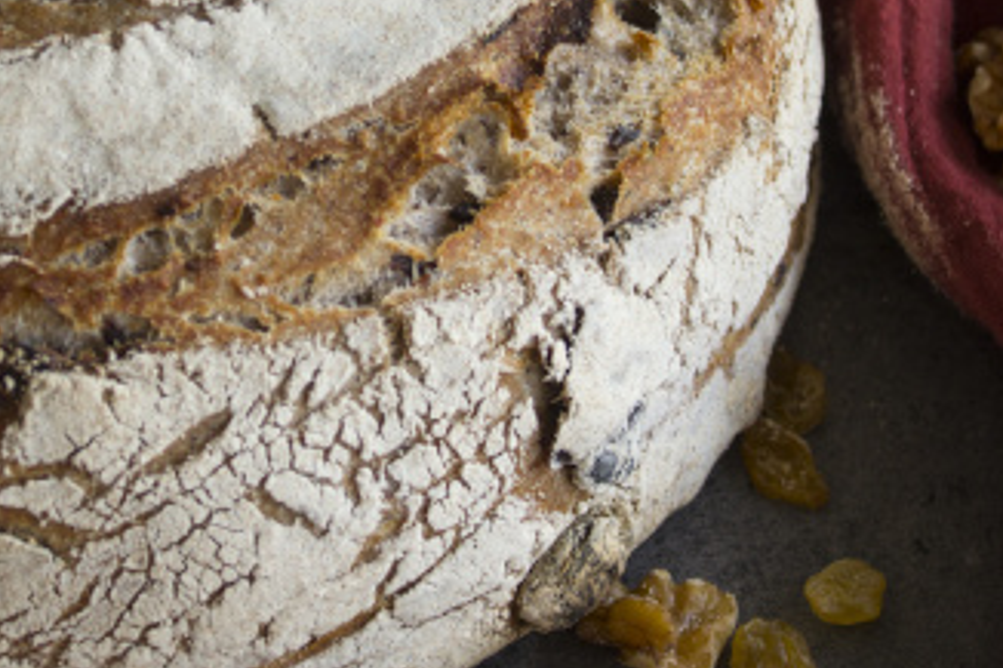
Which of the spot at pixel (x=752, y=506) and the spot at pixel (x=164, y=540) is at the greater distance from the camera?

spot at pixel (x=752, y=506)

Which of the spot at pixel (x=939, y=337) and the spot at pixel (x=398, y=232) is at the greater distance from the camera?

spot at pixel (x=939, y=337)

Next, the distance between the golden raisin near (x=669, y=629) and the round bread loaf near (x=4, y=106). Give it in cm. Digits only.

11.8

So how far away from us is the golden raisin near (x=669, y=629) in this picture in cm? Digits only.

36.3

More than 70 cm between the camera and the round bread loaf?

Nope.

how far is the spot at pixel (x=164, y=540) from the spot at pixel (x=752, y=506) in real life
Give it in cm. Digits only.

10.5

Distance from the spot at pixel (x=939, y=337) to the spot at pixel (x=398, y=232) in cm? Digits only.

11.8

